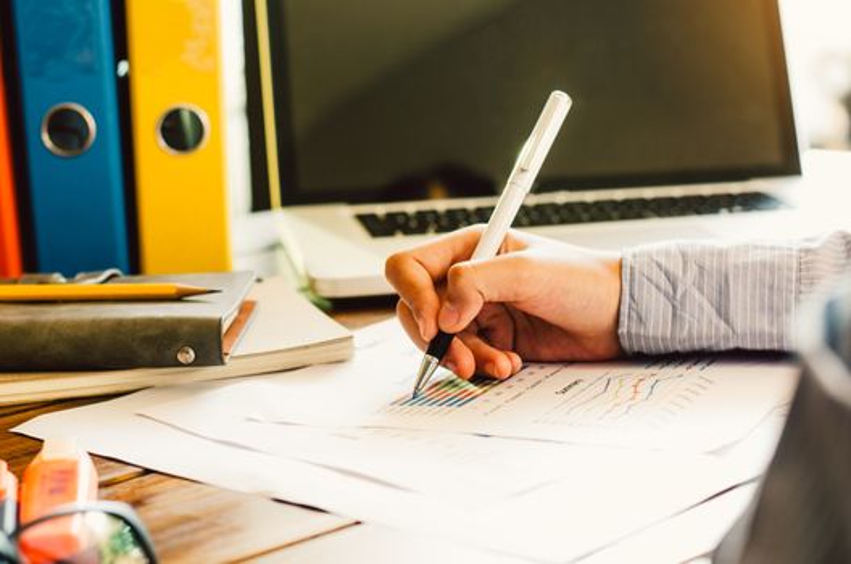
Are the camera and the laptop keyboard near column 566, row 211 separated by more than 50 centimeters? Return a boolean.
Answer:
True
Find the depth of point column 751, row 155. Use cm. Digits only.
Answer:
98.5
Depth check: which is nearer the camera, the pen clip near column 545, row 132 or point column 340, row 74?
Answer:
pen clip near column 545, row 132
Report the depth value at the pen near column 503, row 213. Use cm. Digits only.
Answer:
73.0
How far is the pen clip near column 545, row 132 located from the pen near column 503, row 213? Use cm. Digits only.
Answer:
4.0
